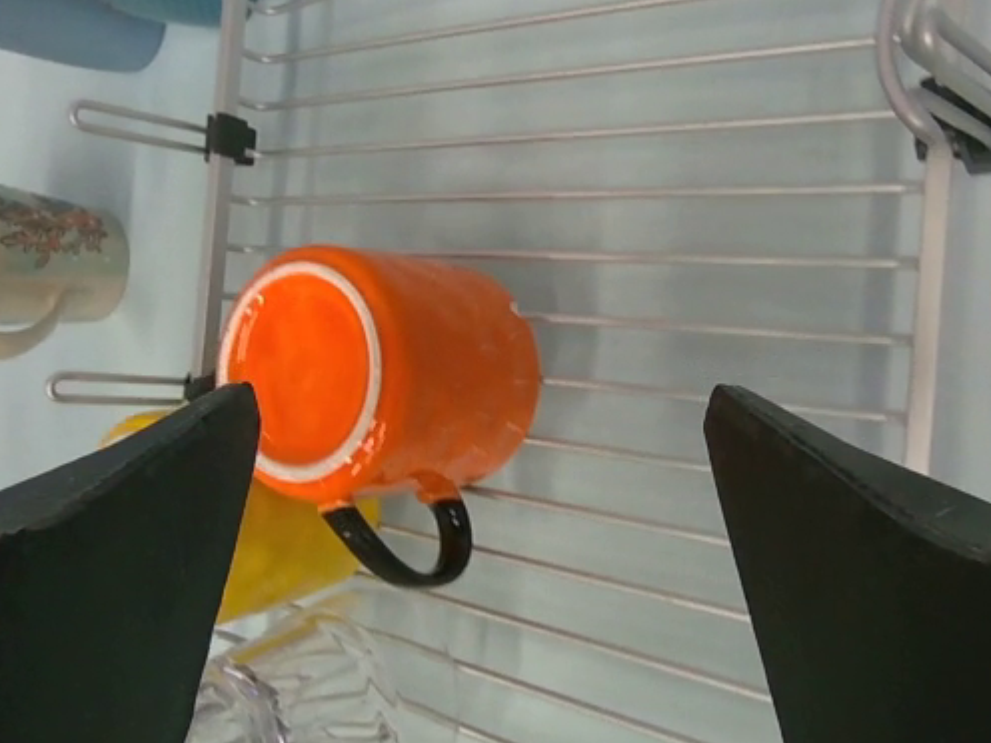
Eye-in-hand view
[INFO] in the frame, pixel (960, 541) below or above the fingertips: Below
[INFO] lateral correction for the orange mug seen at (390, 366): Left
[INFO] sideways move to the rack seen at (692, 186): 8.4 cm to the right
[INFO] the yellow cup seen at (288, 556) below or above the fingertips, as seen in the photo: Below
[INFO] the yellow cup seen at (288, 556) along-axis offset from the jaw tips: 3.2 cm
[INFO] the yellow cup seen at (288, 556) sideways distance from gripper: 7.2 cm to the left
